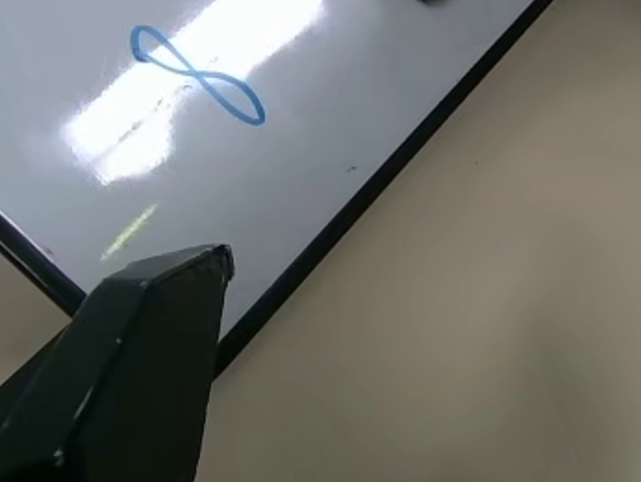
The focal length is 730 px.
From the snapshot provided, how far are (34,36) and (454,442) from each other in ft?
0.401

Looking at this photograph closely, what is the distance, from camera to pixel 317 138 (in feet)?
0.597

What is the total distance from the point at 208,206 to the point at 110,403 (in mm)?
103

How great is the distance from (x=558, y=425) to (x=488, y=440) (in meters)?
0.015

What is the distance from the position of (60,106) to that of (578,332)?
0.123m

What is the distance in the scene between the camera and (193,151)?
16.9 centimetres

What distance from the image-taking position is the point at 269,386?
161 millimetres

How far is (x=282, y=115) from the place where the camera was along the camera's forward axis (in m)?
0.179

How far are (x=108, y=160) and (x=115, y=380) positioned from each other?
0.330 ft

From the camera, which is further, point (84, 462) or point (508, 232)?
point (508, 232)

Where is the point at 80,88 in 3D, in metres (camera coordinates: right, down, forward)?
(-0.051, -0.033, 0.162)

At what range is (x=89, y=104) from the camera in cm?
16.2

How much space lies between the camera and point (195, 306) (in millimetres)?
94

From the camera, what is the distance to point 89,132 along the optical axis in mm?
161

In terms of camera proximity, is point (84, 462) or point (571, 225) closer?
point (84, 462)

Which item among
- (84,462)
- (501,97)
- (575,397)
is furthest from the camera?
(501,97)

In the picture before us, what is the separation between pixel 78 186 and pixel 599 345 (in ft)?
0.385

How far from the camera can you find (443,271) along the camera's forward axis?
6.89 inches

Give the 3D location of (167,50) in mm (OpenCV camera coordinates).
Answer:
(-35, -44, 171)

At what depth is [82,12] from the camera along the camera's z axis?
165 millimetres

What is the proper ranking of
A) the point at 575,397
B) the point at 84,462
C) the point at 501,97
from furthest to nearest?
1. the point at 501,97
2. the point at 575,397
3. the point at 84,462

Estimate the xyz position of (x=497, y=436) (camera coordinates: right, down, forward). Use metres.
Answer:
(0.037, 0.040, 0.149)
